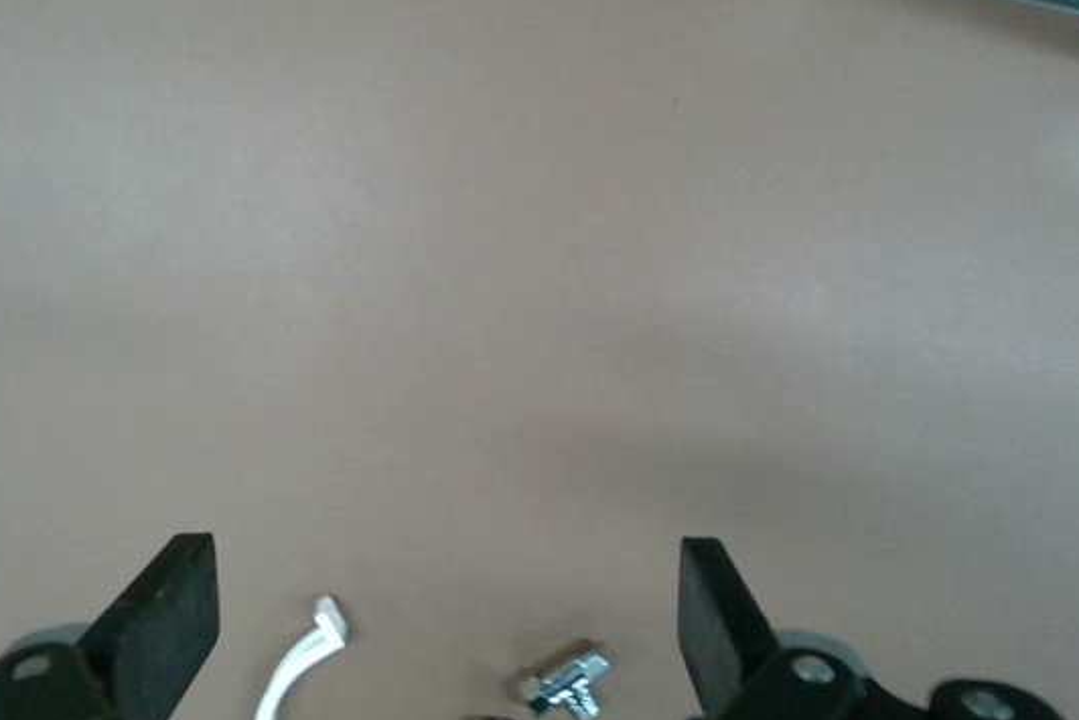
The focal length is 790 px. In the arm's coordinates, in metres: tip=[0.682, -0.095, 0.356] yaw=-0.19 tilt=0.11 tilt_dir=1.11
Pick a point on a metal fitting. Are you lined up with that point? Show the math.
Metal fitting: pixel (560, 682)
Where the gripper would land: (467, 387)
Gap right in the image ≈ 0.057 m
Gap up in the image ≈ -0.193 m
Image right, in the arm's axes = (cos(yaw), sin(yaw)) = (cos(-0.19), sin(-0.19)) = (0.982, -0.189)
Image up, in the arm's axes = (-sin(yaw), cos(yaw)) = (0.189, 0.982)
Move = gap right × image right + gap up × image up = 0.057 × (0.982, -0.189) + (-0.193) × (0.189, 0.982) = (0.019, -0.200) m
Target = tip + move = (0.682, -0.095) + (0.019, -0.200) = (0.701, -0.295) m
Distance to move = √(0.019² + (-0.200)²) = 0.201 m
Lined up (within 0.02 m)? 0.201 ≥ 0.02, so no
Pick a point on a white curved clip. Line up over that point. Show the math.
White curved clip: pixel (325, 639)
Where the gripper would land: (467, 387)
Gap right in the image ≈ -0.095 m
Gap up in the image ≈ -0.161 m
Image right, in the arm's axes = (cos(yaw), sin(yaw)) = (cos(-0.19), sin(-0.19)) = (0.982, -0.189)
Image up, in the arm's axes = (-sin(yaw), cos(yaw)) = (0.189, 0.982)
Move = gap right × image right + gap up × image up = -0.095 × (0.982, -0.189) + (-0.161) × (0.189, 0.982) = (-0.124, -0.140) m
Target = tip + move = (0.682, -0.095) + (-0.124, -0.140) = (0.558, -0.235) m
Distance to move = √((-0.124)² + (-0.140)²) = 0.187 m
Already lined up (within 0.02 m)? 0.187 ≥ 0.02, so no
